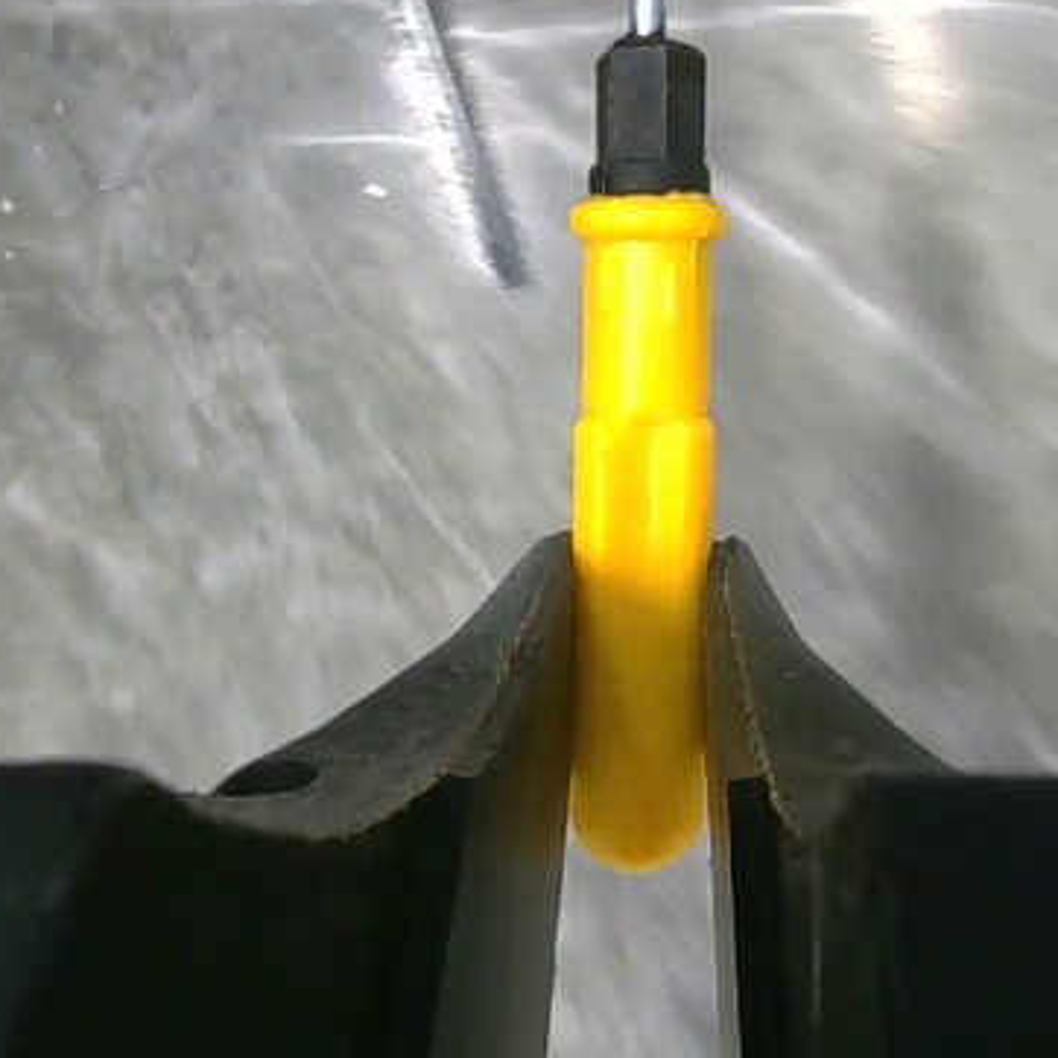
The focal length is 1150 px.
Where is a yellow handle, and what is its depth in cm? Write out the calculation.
Position in the image: (644, 434)
Endpoints: (574, 531), (708, 531)
Span in the image = 708 - 574 = 134 px
Real span ≈ 1.6 cm
Depth = focal length * real span / span in the image = 1150 * 1.6 / 134 = 13.7 cm
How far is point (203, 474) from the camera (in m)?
0.265
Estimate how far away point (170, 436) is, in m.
0.265
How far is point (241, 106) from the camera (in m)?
0.249
